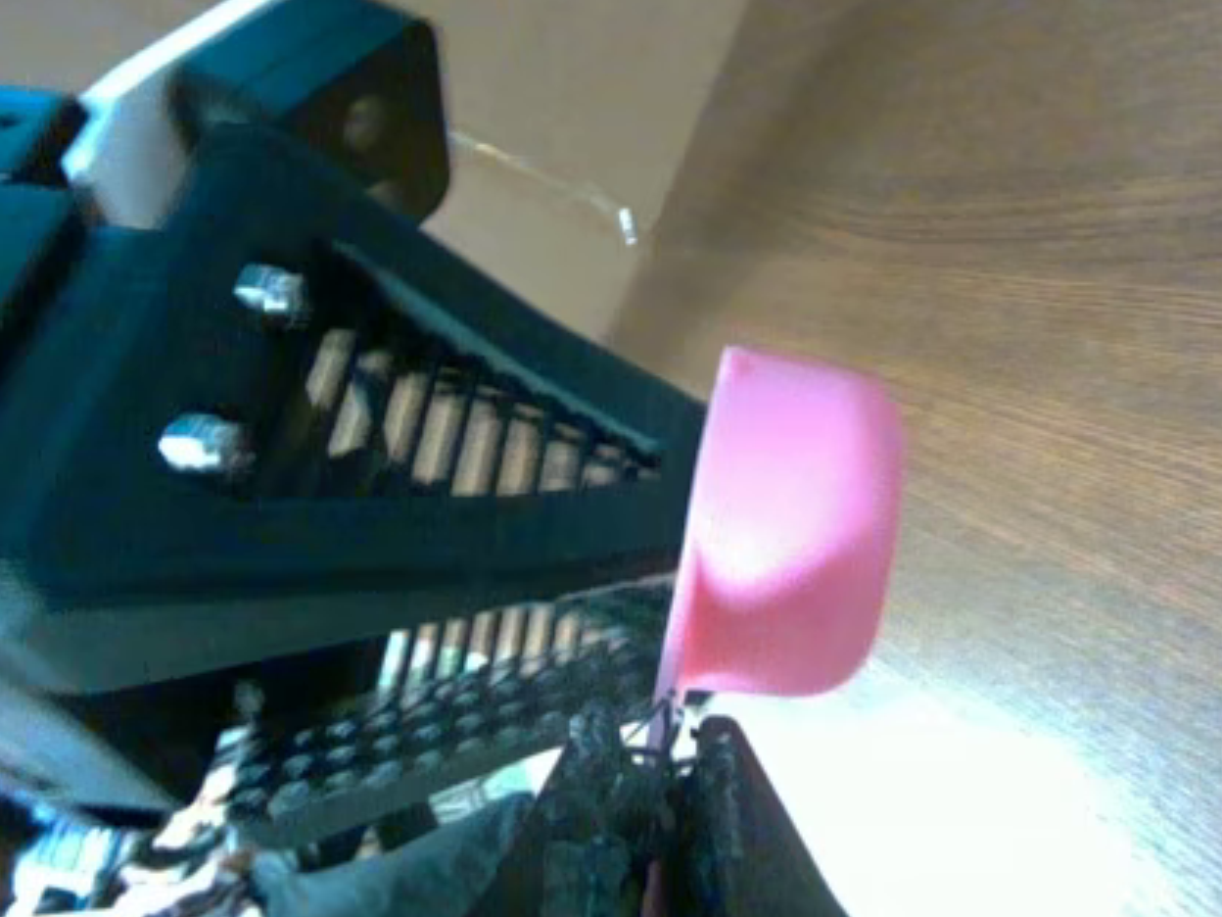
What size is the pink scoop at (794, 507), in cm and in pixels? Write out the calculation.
Physical size ≈ 3.9 cm
Opposite edges: (761, 692), (821, 366)
Size in pixels = √((821 - 761)² + (692 - 366)²) = 331 px
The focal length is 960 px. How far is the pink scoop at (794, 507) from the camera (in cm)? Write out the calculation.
Distance from the camera = focal length · physical size / size in pixels = 960 · 3.9 / 331 = 11.3 cm
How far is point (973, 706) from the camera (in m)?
0.315
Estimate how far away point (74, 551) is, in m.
0.081
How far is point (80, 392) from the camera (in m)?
0.088
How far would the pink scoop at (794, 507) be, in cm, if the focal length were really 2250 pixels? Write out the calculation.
Distance from the camera = focal length · physical size / size in pixels = 2250 · 3.9 / 331 = 26.5 cm
